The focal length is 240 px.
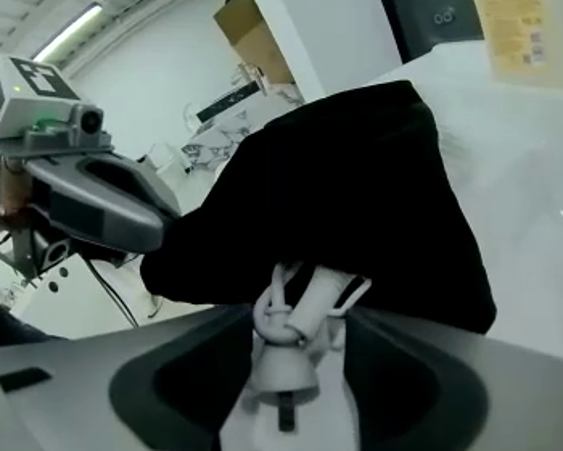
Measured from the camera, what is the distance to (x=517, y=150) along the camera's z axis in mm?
180

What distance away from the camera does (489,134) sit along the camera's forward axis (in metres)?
0.207

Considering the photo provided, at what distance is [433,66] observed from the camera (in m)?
0.306

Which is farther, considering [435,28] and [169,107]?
[169,107]

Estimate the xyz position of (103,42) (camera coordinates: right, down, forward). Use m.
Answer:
(-2.881, -2.728, 2.708)

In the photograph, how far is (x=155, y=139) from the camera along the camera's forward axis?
11.932ft

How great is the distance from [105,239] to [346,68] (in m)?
0.600

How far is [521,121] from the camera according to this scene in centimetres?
18.0

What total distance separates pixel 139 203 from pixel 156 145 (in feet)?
13.493

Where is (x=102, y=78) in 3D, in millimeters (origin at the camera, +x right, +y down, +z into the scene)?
(-2978, -2261, 3022)

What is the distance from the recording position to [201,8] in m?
2.720

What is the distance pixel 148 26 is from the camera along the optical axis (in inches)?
108.51

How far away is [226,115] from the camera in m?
1.125

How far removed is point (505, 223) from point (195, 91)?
4.114 metres

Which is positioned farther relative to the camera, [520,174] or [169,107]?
[169,107]

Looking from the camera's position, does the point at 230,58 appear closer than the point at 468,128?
No

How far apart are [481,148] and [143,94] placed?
14.363 feet
